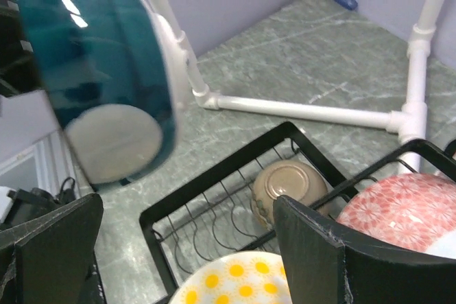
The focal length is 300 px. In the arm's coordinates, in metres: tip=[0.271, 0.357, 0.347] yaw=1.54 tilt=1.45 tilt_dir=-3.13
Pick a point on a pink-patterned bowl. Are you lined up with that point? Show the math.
Pink-patterned bowl: pixel (418, 212)
Where the gripper would land if lowered vertically: (266, 300)
Error right in the image ≈ 0.114 m
Error up in the image ≈ -0.001 m
Image right, in the arm's axes = (cos(yaw), sin(yaw)) = (cos(1.54), sin(1.54)) = (0.031, 1.000)
Image up, in the arm's axes = (-sin(yaw), cos(yaw)) = (-1.000, 0.031)
Move = error right · image right + error up · image up = 0.114 · (0.031, 1.000) + (-0.001) · (-1.000, 0.031) = (0.005, 0.114) m
New position = tip + move = (0.271, 0.357) + (0.005, 0.114) = (0.276, 0.471) m
Distance to move = √(0.005² + 0.114²) = 0.114 m
Lined up (within 0.02 m)? 0.114 ≥ 0.02, so no
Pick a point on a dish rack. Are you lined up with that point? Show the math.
Dish rack: pixel (200, 226)
Where the gripper would land if lowered vertically: (266, 300)
Error right in the image ≈ -0.096 m
Error up in the image ≈ 0.117 m
Image right, in the arm's axes = (cos(yaw), sin(yaw)) = (cos(1.54), sin(1.54)) = (0.031, 1.000)
Image up, in the arm's axes = (-sin(yaw), cos(yaw)) = (-1.000, 0.031)
Move = error right · image right + error up · image up = -0.096 · (0.031, 1.000) + 0.117 · (-1.000, 0.031) = (-0.120, -0.092) m
New position = tip + move = (0.271, 0.357) + (-0.120, -0.092) = (0.151, 0.265) m
Distance to move = √((-0.120)² + (-0.092)²) = 0.151 m
Lined up (within 0.02 m)? 0.151 ≥ 0.02, so no
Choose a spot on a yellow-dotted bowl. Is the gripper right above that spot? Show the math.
Yellow-dotted bowl: pixel (232, 295)
Where the gripper would land if lowered vertically: (266, 300)
Error right in the image ≈ 0.010 m, after correcting for the viewing angle (in raw pixels, the point is left of the landing spot)
Error up in the image ≈ -0.038 m
Image right, in the arm's axes = (cos(yaw), sin(yaw)) = (cos(1.54), sin(1.54)) = (0.031, 1.000)
Image up, in the arm's axes = (-sin(yaw), cos(yaw)) = (-1.000, 0.031)
Move = error right · image right + error up · image up = 0.010 · (0.031, 1.000) + (-0.038) · (-1.000, 0.031) = (0.038, 0.009) m
New position = tip + move = (0.271, 0.357) + (0.038, 0.009) = (0.309, 0.366) m
Distance to move = √(0.038² + 0.009²) = 0.039 m
Lined up (within 0.02 m)? 0.039 ≥ 0.02, so no
